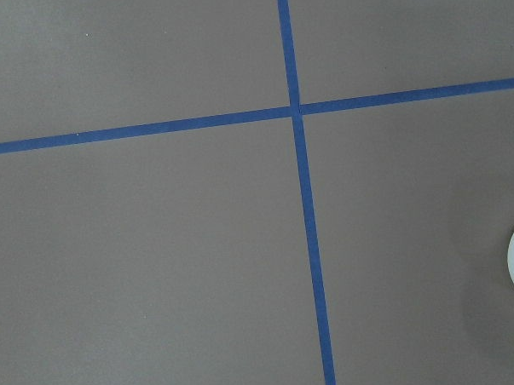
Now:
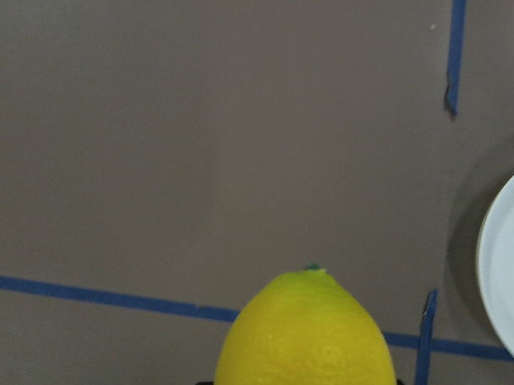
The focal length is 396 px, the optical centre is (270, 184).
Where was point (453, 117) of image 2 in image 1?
out of view
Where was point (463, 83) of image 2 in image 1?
out of view
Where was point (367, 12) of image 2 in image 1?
out of view
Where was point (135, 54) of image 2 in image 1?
out of view
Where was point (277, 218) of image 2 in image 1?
out of view
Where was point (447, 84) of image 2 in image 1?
out of view
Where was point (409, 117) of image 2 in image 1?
out of view
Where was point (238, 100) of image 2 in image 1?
out of view
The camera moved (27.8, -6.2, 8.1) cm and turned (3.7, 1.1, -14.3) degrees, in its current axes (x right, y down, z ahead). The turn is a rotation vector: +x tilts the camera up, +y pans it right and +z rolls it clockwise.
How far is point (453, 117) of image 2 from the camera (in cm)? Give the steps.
Match in image 1: out of view, so can't triangulate
Depth: about 30.9 cm
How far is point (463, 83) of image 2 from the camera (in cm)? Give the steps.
Match in image 1: out of view, so can't triangulate
Depth: about 31.2 cm
